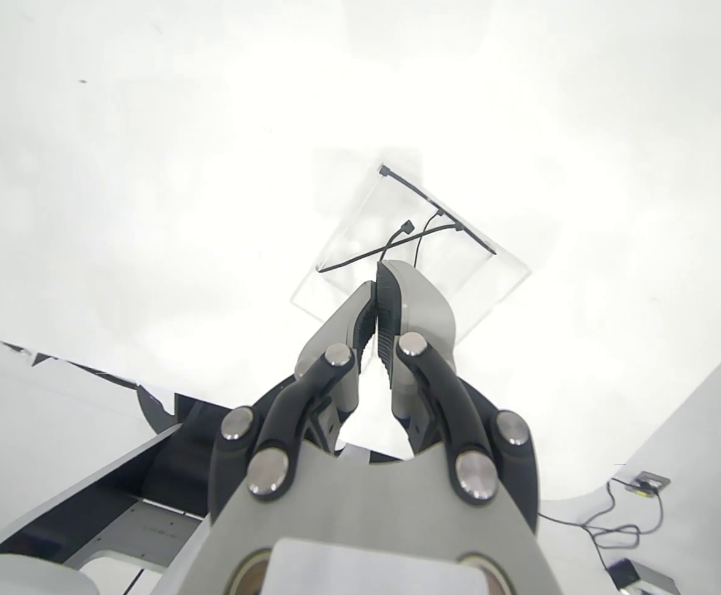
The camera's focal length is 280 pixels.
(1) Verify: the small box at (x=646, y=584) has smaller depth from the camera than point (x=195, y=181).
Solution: no
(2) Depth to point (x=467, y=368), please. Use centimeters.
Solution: 21.2 cm
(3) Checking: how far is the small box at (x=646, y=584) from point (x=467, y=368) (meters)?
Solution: 1.962 m
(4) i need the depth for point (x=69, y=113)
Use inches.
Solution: 6.8 in
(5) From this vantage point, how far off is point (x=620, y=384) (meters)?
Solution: 0.199 m
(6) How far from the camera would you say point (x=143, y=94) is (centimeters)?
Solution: 16.2 cm
